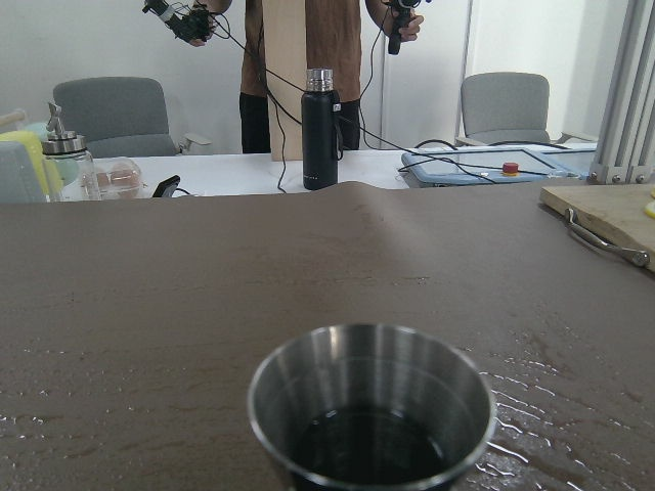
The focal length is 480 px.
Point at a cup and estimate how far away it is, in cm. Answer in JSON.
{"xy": [360, 406], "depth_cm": 11.7}
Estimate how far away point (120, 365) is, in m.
0.284
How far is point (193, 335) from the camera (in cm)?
31.4
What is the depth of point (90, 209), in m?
0.542
